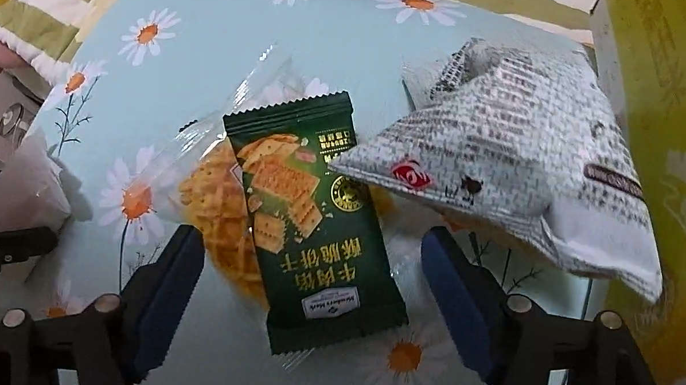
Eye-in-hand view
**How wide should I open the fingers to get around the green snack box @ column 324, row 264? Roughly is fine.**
0.05 m.

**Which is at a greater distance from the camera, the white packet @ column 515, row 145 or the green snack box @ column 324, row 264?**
The green snack box.

